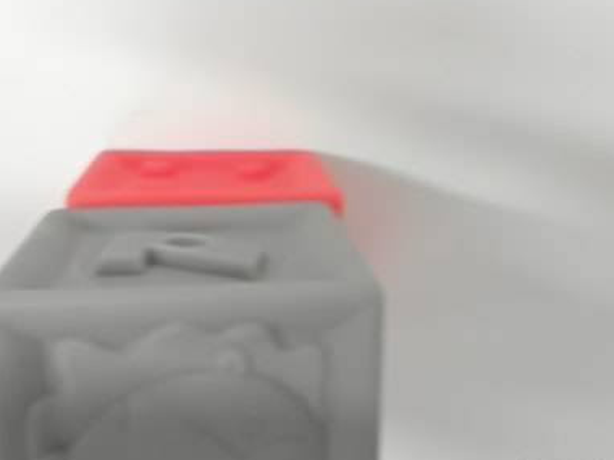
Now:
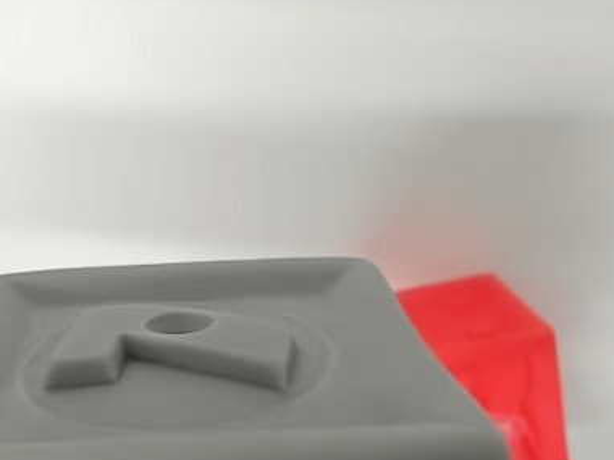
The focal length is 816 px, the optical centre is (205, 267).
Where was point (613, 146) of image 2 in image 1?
[489, 6]
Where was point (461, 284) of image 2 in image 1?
[259, 156]
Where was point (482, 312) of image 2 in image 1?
[264, 178]
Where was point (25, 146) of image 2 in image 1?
out of view
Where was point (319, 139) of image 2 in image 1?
out of view
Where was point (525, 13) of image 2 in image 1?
out of view
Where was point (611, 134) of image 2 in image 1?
out of view
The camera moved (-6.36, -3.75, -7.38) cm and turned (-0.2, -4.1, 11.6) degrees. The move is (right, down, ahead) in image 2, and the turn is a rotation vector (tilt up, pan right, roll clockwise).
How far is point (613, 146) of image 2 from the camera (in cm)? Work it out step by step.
In image 1: (489, 6)
Lens distortion: small
With the camera's turn undone = (489, 6) rotated by (0.2, 4.1, -11.6) degrees = (495, -63)
Parallax in y = -63 − 146 = -209 px
Pixels from centre = -63 − 267 = -330 px
Depth = (focal length × move down − pixels from centre × move ahead) / parallax = (816 × (-3.75) − (-330) × (-7.38)) / (-209) = (-3060 − 2435.4) / (-209) = -5495.4 / (-209) = 26.3 cm
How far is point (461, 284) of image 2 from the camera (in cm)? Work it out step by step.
In image 1: (259, 156)
Lens distortion: small
With the camera's turn undone = (259, 156) rotated by (0.2, 4.1, -11.6) degrees = (294, 138)
Parallax in x = 294 − 461 = -167 px
Pixels from centre = 294 − 205 = 89 px
Depth = (focal length × move right − pixels from centre × move ahead) / parallax = (816 × (-6.36) − 89 × (-7.38)) / (-167) = (-5189.76 − (-656.82)) / (-167) = -4532.94 / (-167) = 27.1 cm
